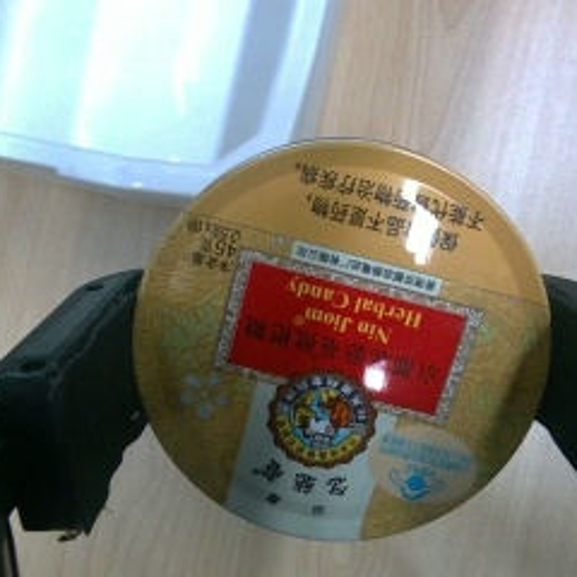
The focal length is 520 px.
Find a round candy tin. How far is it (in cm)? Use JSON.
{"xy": [340, 323], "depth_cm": 7.9}
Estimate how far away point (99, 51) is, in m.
0.254
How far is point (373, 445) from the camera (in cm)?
8.2
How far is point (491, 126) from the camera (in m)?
0.233
